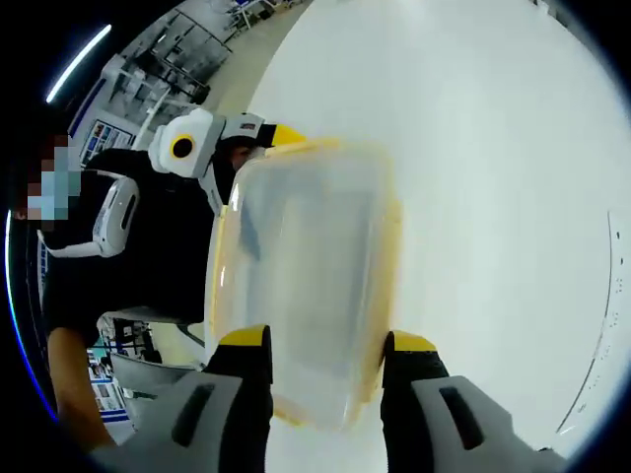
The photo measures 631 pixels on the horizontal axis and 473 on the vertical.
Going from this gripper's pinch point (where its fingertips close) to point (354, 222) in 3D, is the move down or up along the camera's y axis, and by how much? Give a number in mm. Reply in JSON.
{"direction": "up", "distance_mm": 73}

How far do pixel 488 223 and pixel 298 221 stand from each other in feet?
0.632

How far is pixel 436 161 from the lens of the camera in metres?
0.172

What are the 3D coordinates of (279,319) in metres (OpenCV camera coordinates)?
(-0.053, 0.089, 0.217)

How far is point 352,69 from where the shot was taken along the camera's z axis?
23.5 centimetres

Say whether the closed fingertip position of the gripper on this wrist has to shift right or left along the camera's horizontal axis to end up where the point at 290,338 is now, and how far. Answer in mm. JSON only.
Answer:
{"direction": "left", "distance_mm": 52}

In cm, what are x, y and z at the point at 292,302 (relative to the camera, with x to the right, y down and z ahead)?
(-3.7, 6.6, 21.3)

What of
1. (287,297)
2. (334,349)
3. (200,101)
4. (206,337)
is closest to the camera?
(334,349)

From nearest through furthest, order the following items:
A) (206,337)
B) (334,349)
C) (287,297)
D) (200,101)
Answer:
(334,349) → (287,297) → (206,337) → (200,101)

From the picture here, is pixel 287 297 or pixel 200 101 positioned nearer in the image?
pixel 287 297

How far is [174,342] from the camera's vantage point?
1.552 m

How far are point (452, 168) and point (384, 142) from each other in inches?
2.99

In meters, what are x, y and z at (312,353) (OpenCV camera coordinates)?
(-0.016, 0.118, 0.195)

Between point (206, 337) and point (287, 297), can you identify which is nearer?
point (287, 297)

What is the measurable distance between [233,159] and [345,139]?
0.475 ft

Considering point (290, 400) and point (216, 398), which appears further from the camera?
point (290, 400)

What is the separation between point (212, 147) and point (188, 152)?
2.9cm

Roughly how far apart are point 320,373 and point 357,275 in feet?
0.373

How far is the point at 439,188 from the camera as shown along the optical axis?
168 millimetres

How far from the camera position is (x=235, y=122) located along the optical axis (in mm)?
182

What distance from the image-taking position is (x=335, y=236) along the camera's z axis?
0.670 ft

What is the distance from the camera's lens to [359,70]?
22.9 cm

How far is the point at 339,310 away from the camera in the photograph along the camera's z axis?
0.624 ft

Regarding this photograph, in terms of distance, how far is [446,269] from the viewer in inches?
6.14

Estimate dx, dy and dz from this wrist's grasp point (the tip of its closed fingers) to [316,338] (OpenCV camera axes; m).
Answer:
(-0.022, 0.045, 0.068)

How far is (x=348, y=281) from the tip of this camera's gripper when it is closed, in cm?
6.6

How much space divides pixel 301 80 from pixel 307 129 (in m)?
0.131
